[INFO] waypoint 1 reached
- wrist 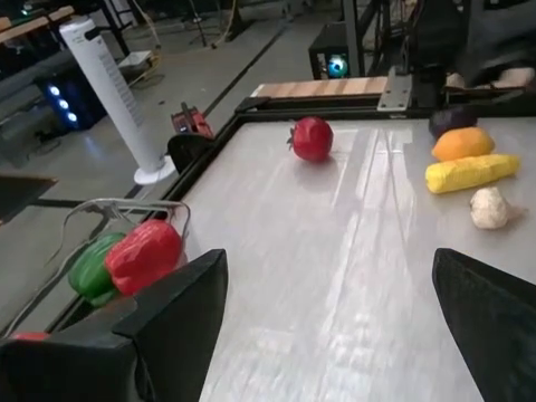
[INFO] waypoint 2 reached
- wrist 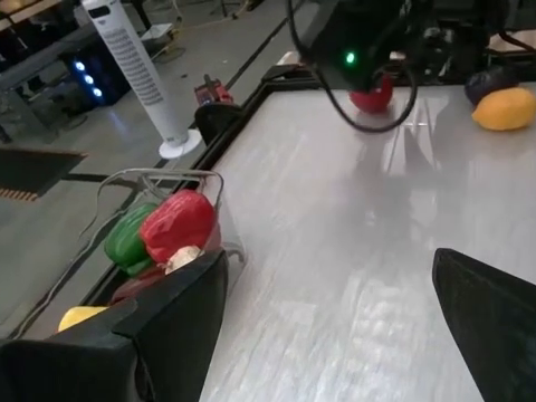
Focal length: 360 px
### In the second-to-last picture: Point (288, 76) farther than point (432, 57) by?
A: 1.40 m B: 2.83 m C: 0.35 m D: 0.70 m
B

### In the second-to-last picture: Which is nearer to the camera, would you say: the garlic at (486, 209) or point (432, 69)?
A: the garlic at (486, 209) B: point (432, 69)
A

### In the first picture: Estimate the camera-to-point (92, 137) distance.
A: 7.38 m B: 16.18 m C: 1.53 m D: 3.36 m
D

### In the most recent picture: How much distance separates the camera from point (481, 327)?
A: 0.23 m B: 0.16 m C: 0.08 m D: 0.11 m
C

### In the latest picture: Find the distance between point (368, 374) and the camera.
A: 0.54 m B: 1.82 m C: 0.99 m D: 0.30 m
D

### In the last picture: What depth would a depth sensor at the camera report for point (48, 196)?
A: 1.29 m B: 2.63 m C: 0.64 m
B

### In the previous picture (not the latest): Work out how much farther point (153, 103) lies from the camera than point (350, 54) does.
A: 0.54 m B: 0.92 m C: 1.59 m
C

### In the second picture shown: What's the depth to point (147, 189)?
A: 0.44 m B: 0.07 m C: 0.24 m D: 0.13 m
A

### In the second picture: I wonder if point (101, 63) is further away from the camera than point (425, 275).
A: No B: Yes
B

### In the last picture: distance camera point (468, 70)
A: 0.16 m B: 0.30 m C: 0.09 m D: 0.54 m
D

